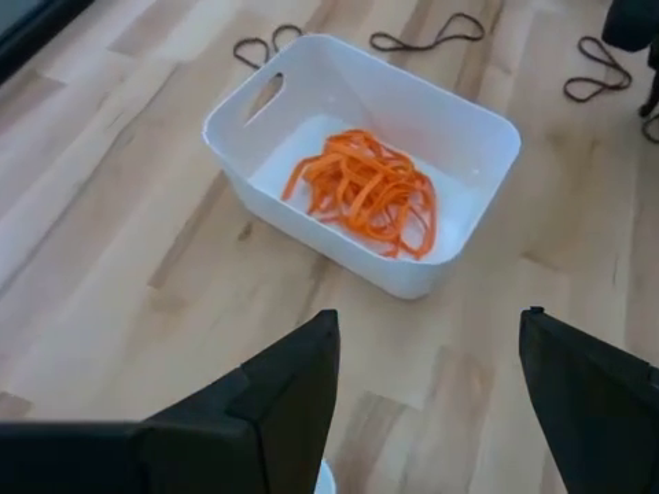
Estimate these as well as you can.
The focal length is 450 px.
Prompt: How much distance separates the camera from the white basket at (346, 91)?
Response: 38.2 centimeters, roughly.

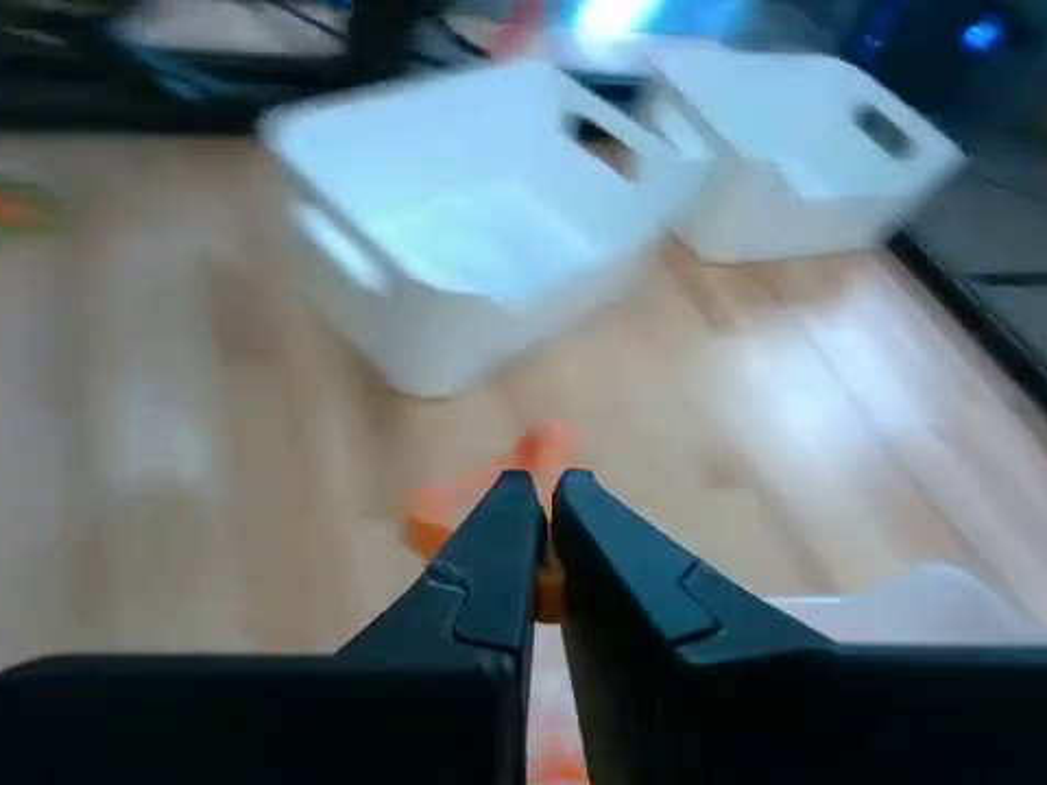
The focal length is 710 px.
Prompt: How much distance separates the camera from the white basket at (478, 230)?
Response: 43.6 centimeters, roughly.

